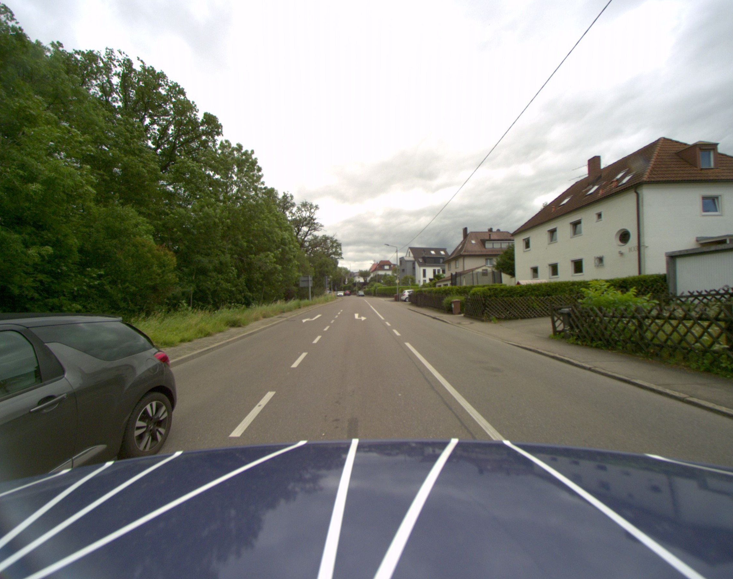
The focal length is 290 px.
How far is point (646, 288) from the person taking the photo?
14.3m

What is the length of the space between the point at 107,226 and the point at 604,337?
1800 cm

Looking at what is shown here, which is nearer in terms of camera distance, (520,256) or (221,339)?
(221,339)

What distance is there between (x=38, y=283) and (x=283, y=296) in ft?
100

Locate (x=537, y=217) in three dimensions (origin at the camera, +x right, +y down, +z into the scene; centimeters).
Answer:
(1614, -678, 2863)

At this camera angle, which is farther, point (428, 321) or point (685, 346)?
point (428, 321)

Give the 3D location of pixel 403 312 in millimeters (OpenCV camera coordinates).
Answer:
(2697, 1758, 22122)

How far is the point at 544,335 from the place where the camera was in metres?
10.4

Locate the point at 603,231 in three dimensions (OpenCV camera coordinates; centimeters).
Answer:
(1530, -373, 1966)

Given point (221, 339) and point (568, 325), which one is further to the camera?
point (221, 339)

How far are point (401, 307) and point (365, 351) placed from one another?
67.8 ft

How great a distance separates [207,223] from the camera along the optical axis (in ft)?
61.6

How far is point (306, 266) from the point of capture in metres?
52.3

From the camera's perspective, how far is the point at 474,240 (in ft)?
156

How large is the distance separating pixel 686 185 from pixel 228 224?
2719 centimetres

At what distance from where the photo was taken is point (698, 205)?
672 inches

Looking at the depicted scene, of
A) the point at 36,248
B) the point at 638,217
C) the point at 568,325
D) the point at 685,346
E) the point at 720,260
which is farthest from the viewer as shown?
the point at 638,217

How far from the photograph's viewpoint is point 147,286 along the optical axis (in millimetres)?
12961

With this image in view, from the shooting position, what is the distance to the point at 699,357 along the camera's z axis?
526cm

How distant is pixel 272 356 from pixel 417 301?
2308 cm

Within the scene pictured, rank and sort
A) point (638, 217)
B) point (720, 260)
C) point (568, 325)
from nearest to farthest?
1. point (568, 325)
2. point (720, 260)
3. point (638, 217)

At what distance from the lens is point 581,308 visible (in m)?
9.03

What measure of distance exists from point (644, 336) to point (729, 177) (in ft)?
64.0
